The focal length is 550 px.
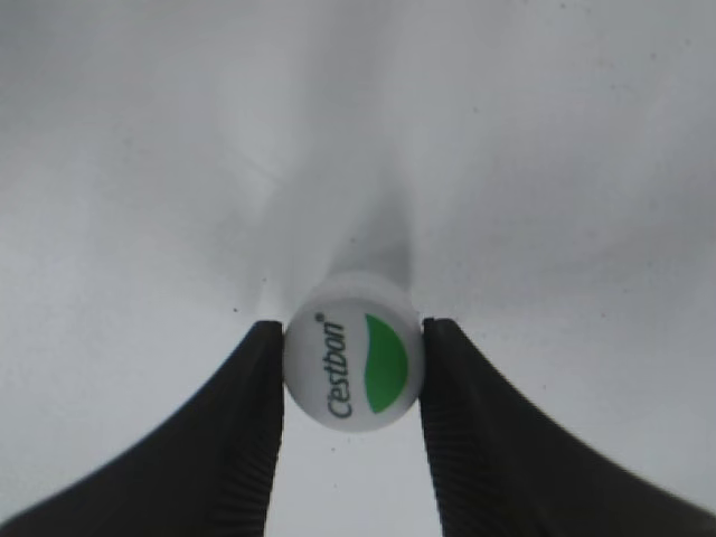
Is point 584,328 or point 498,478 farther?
point 584,328

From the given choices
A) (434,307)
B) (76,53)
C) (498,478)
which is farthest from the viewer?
(434,307)

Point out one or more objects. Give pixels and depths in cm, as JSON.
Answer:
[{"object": "white cap", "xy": [355, 358], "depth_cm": 10.9}]

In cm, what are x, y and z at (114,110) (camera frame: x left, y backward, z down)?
(4.7, -10.6, -2.6)

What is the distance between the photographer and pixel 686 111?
0.354 feet

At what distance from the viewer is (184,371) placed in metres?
0.125

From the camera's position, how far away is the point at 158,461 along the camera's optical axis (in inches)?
2.76

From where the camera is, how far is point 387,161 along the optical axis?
11.1 cm

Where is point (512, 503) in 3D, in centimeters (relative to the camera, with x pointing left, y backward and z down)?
(-1.7, -6.0, 2.8)

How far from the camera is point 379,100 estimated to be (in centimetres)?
10.6

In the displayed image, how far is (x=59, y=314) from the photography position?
11.9 centimetres

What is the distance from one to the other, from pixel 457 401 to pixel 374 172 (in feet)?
0.156

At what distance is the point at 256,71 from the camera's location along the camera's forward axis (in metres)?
0.103

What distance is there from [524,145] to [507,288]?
3.1 cm

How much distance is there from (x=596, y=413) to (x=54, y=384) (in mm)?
125

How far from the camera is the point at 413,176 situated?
0.112m

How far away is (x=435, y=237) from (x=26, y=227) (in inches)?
3.29

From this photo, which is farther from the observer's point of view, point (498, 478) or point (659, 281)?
point (659, 281)
